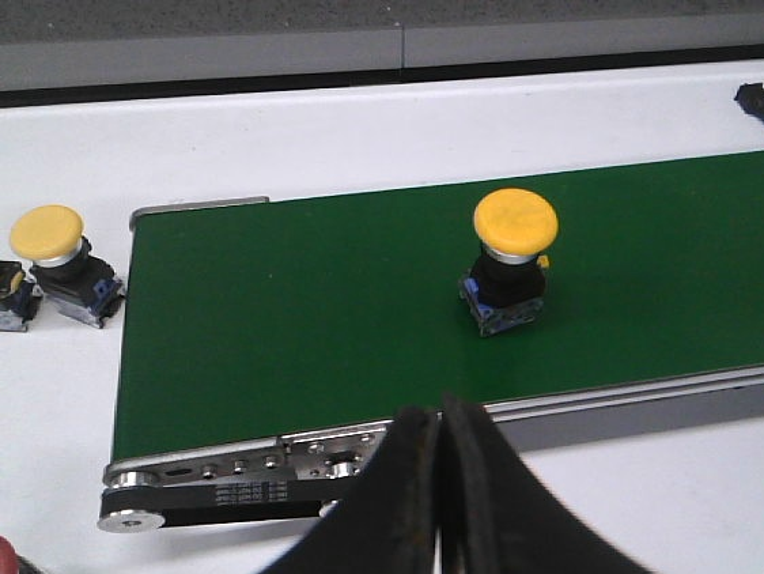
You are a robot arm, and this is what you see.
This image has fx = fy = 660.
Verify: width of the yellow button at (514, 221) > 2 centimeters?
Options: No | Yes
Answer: Yes
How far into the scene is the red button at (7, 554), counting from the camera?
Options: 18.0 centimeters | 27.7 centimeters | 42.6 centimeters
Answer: 27.7 centimeters
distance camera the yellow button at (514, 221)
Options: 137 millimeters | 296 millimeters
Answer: 296 millimeters
